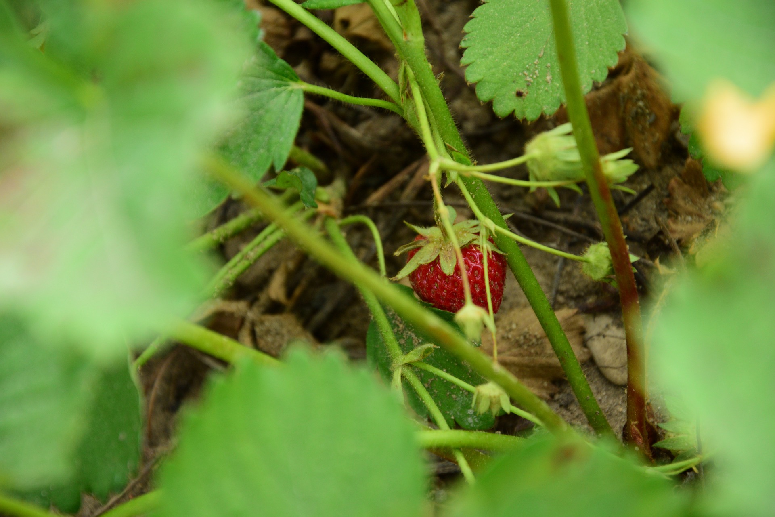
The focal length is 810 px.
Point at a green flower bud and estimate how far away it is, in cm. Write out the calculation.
Position in the image: (554, 156)
Edges: (545, 131), (562, 180)
Size in the image = √((562 − 545)² + (180 − 131)²) = 52 px
Actual size ≈ 1.0 cm
Depth = focal length × actual size ÷ size in the image = 810 × 1.0 ÷ 52 = 15.6 cm
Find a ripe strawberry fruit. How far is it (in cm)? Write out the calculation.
Position in the image: (445, 270)
Edges: (396, 253), (504, 281)
Size in the image = √((504 − 396)² + (281 − 253)²) = 112 px
Actual size ≈ 2.8 cm
Depth = focal length × actual size ÷ size in the image = 810 × 2.8 ÷ 112 = 20.2 cm
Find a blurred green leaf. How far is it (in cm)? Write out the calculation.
Position in the image: (264, 115)
Edges: (212, 207), (277, 55)
Size in the image = √((277 − 212)² + (207 − 55)²) = 165 px
Actual size ≈ 3.8 cm
Depth = focal length × actual size ÷ size in the image = 810 × 3.8 ÷ 165 = 18.7 cm
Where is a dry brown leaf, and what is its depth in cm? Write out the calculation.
Position in the image: (535, 347)
Edges: (482, 339), (589, 355)
Size in the image = √((589 − 482)² + (355 − 339)²) = 108 px
Actual size ≈ 3.2 cm
Depth = focal length × actual size ÷ size in the image = 810 × 3.2 ÷ 108 = 24.0 cm
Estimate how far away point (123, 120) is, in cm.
11.5
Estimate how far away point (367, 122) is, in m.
0.28
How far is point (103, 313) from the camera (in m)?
0.11
